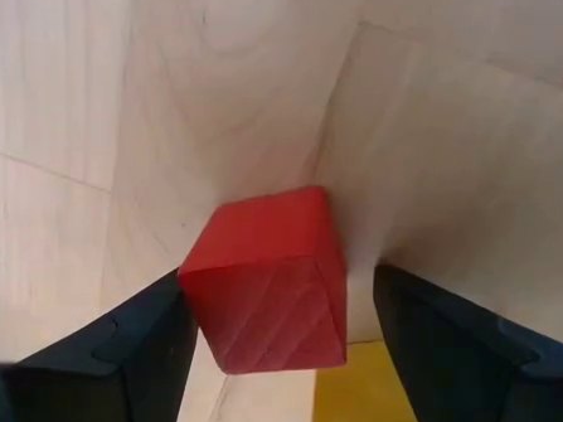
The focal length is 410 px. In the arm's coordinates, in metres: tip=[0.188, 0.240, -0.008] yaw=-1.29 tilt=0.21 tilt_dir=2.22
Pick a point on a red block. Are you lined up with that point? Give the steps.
Red block: at (261, 270)
Spot straight below the gripper: (292, 286)
Gap right in the picture ≈ -0.004 m
Gap up in the picture ≈ 0.019 m
Picture right, in the arm's axes = (cos(yaw), sin(yaw)) = (cos(-1.29), sin(-1.29)) = (0.277, -0.961)
Picture up, in the arm's axes = (-sin(yaw), cos(yaw)) = (0.961, 0.277)
Move = gap right × picture right + gap up × picture up = -0.004 × (0.277, -0.961) + 0.019 × (0.961, 0.277) = (0.017, 0.009) m
New position = tip + move = (0.188, 0.240) + (0.017, 0.009) = (0.205, 0.249) m
Distance to move = √(0.017² + 0.009²) = 0.019 m
Lined up (within 0.02 m)? 0.019 < 0.02, so yes
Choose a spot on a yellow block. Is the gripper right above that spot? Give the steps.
Yellow block: at (362, 408)
Spot straight below the gripper: (292, 286)
Gap right in the picture ≈ 0.020 m
Gap up in the picture ≈ -0.025 m
Picture right, in the arm's axes = (cos(yaw), sin(yaw)) = (cos(-1.29), sin(-1.29)) = (0.277, -0.961)
Picture up, in the arm's axes = (-sin(yaw), cos(yaw)) = (0.961, 0.277)
Move = gap right × picture right + gap up × picture up = 0.020 × (0.277, -0.961) + (-0.025) × (0.961, 0.277) = (-0.018, -0.026) m
New position = tip + move = (0.188, 0.240) + (-0.018, -0.026) = (0.170, 0.214) m
Distance to move = √((-0.018)² + (-0.026)²) = 0.032 m
Lined up (within 0.02 m)? 0.032 ≥ 0.02, so no
